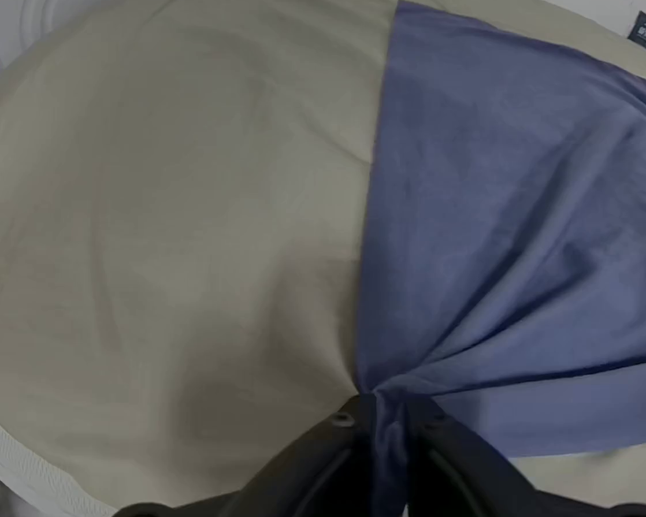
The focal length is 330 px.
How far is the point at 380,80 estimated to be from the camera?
230 mm

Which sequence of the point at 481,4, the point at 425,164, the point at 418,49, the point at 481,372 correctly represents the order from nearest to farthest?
the point at 481,372
the point at 425,164
the point at 418,49
the point at 481,4

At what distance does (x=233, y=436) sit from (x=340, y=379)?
0.051 meters

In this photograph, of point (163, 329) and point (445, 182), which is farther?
point (445, 182)

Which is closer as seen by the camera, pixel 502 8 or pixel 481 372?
pixel 481 372

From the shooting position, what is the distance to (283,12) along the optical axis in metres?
0.317

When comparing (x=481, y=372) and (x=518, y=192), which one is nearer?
(x=481, y=372)

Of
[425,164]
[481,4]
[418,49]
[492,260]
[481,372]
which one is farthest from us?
[481,4]

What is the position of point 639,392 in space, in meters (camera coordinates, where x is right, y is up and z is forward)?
(0.173, -0.079, 0.114)

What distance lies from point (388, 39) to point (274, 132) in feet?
0.594

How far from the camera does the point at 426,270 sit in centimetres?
15.6

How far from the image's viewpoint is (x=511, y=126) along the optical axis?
0.203 m

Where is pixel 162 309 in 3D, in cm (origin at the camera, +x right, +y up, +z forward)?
(-7.5, -2.3, 14.2)

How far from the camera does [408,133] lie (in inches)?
7.74

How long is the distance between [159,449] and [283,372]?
2.61 inches

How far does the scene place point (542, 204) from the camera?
17.1 cm

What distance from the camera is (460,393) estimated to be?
0.129 metres

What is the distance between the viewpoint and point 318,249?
0.508 feet

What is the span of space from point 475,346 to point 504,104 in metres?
0.200

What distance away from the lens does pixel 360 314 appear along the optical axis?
142mm

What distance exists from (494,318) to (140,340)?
0.546 feet

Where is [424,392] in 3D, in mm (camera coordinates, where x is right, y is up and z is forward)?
(42, -58, 129)

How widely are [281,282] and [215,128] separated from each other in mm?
124
